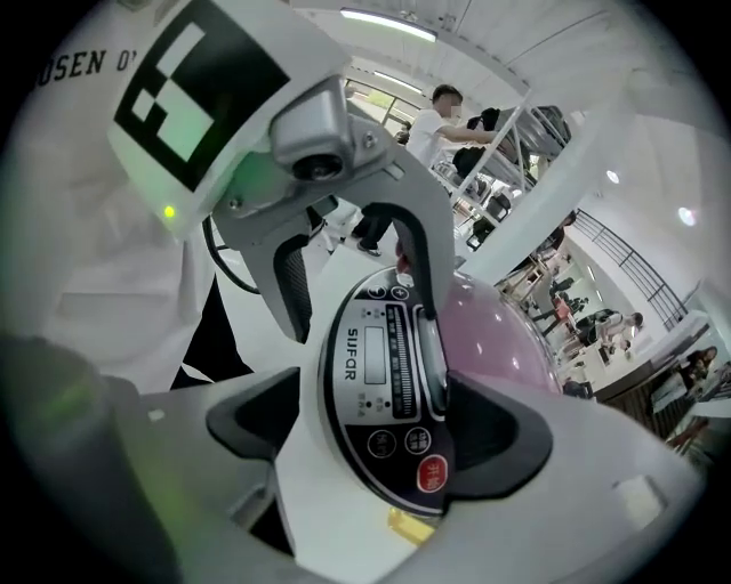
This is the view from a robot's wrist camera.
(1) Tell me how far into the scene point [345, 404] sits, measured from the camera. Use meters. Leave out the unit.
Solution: 0.086
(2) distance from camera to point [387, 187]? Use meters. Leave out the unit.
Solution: 0.093
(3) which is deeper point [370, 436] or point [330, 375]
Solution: point [330, 375]
